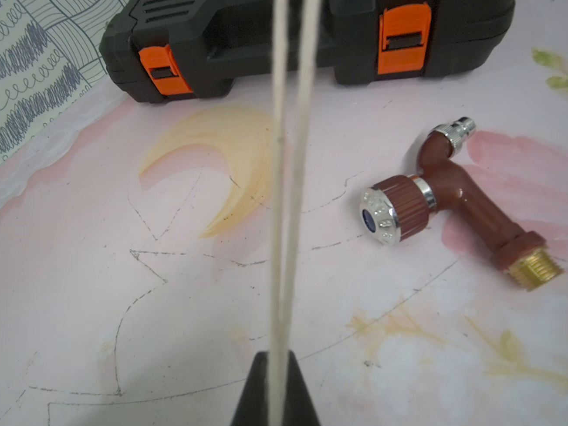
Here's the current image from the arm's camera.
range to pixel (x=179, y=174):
281 millimeters
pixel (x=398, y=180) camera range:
185 millimeters
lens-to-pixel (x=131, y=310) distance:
224 millimeters
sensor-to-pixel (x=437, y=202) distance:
187 millimeters
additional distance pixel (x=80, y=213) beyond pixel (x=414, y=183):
102 millimeters
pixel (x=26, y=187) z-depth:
326 millimeters
